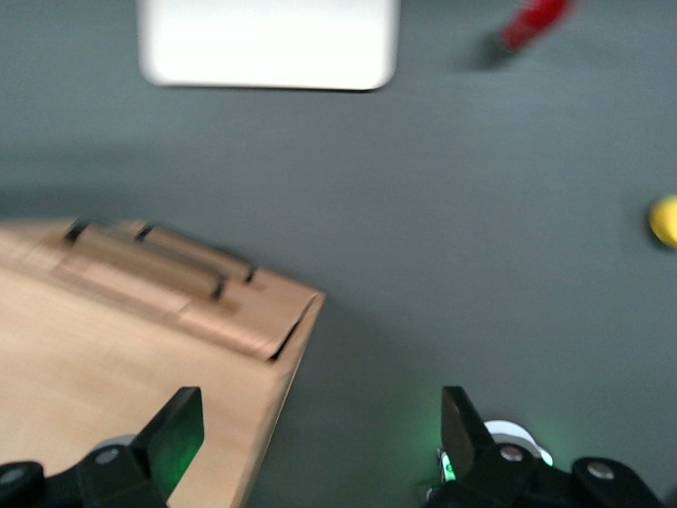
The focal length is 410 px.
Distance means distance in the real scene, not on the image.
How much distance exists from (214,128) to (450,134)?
0.373 m

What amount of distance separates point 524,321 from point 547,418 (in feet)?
0.594

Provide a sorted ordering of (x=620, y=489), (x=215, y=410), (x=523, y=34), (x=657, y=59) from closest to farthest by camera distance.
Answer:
(x=620, y=489) → (x=215, y=410) → (x=523, y=34) → (x=657, y=59)

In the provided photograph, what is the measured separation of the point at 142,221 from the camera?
672mm

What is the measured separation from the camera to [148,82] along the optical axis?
0.640m

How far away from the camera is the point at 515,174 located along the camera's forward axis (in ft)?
2.108

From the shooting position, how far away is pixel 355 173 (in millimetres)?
650

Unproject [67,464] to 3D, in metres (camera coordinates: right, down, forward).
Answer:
(-0.197, 0.150, 0.288)

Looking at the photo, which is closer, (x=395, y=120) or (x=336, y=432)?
(x=395, y=120)

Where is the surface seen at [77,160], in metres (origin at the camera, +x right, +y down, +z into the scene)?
(-0.435, -0.154, 0.661)

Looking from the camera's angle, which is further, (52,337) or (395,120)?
(395,120)

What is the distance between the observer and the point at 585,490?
8.6cm

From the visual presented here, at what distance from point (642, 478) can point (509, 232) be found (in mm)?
502

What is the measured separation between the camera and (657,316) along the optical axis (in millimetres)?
666

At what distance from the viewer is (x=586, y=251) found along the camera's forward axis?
2.150 feet

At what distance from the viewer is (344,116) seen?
639mm

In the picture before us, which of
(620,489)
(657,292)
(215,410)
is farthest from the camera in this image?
(657,292)

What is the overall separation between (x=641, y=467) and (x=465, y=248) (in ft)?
1.641

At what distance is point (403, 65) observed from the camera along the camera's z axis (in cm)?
62.5

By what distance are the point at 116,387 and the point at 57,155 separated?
552 mm

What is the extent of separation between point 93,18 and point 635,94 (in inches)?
33.37

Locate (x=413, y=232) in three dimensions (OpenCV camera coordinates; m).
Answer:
(0.113, -0.036, 0.661)

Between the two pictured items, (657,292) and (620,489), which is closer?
(620,489)
